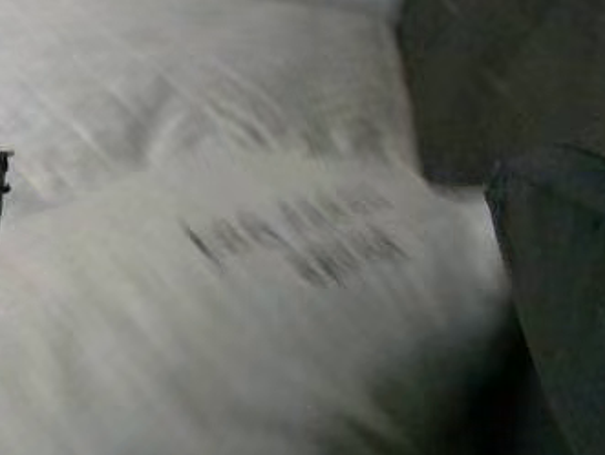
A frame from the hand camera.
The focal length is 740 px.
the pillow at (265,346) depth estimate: 39.3 centimetres
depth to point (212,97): 96.1 centimetres
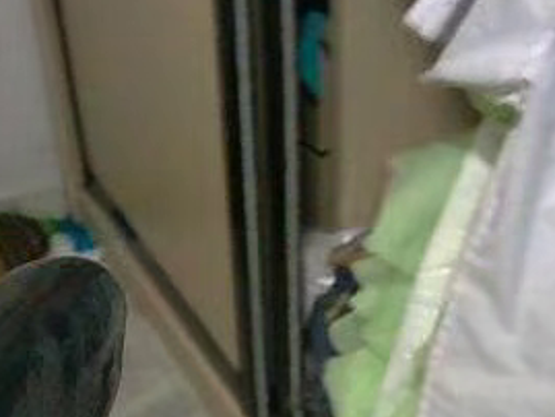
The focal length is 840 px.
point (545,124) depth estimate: 56.9 centimetres
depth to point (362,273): 81.8 centimetres
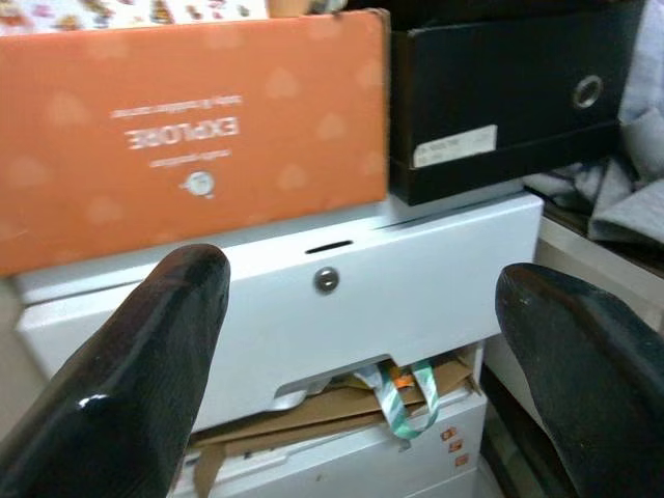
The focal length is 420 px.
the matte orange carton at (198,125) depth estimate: 25.5 centimetres
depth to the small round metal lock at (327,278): 32.3 centimetres
